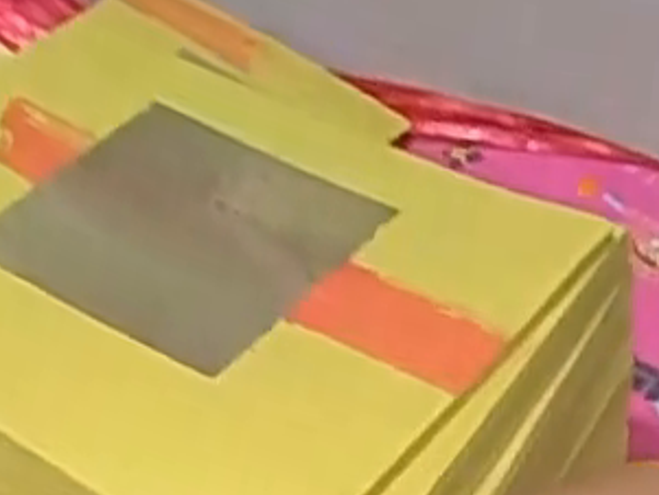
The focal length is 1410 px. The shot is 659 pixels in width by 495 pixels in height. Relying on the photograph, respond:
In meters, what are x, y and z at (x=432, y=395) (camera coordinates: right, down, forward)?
(0.028, 0.040, 0.380)

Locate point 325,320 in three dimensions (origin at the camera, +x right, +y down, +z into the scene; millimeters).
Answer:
(-1, 21, 405)

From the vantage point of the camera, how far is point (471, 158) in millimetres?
813

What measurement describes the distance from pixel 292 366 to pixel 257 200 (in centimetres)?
9.4

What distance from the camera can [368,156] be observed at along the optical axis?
455mm

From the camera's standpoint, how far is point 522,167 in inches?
31.61

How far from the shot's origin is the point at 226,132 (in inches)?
19.01

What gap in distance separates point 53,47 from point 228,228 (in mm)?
110

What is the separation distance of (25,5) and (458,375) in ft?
2.185

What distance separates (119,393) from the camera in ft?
1.341

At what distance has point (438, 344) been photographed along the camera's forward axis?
40.4 centimetres

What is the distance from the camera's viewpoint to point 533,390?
0.402m

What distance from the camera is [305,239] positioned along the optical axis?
0.463 m

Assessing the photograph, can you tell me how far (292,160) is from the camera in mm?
471

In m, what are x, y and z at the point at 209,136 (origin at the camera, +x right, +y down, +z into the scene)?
(-0.041, -0.038, 0.485)
